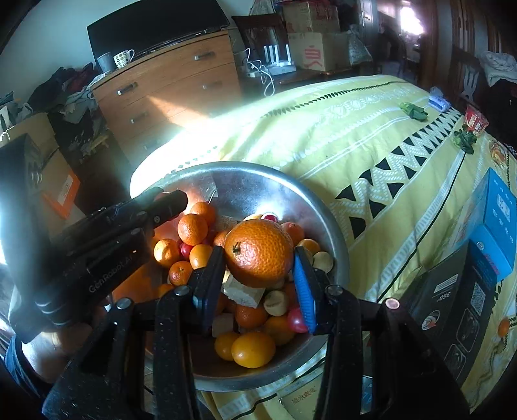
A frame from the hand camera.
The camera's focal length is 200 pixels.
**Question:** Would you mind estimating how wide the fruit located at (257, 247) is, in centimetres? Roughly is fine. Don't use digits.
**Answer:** four centimetres

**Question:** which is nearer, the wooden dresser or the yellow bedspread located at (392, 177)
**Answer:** the yellow bedspread

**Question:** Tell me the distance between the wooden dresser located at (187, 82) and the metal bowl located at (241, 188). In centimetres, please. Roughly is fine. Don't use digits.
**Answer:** eighty-nine centimetres

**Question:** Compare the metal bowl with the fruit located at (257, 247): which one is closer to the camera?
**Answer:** the fruit

